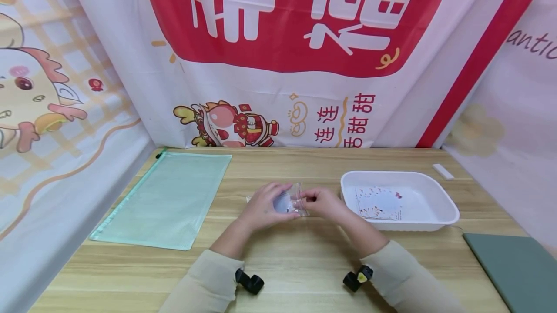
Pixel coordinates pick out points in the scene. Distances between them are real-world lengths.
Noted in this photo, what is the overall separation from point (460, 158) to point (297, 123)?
1.759 feet

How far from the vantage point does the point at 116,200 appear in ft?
1.834

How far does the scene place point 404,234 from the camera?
0.489 metres

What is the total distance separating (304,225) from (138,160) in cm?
58.4

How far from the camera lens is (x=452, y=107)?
2.087 ft

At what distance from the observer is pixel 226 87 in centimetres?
60.7

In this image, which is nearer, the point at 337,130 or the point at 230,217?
the point at 230,217

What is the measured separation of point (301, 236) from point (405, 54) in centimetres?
58.0

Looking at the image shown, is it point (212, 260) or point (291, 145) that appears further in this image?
point (291, 145)

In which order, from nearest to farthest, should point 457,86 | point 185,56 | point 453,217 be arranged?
1. point 453,217
2. point 185,56
3. point 457,86

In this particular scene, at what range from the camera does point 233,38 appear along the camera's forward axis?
50.1 cm

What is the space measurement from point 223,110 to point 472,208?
745mm

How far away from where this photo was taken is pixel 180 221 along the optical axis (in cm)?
50.2

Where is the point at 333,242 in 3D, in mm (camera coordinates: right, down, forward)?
(115, 215, 470)

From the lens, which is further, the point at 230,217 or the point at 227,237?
the point at 230,217

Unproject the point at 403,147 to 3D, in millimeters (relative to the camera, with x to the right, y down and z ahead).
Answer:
(437, -35, 760)

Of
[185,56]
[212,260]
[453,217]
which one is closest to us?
[212,260]

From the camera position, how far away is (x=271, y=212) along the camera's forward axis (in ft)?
1.384

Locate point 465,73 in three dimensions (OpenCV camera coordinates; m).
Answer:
(0.493, -0.249, 0.564)

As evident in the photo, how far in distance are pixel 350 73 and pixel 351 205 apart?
40.8 cm

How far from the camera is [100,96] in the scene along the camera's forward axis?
544 millimetres

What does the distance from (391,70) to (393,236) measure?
1.593 feet

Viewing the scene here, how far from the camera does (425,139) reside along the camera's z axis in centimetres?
73.3
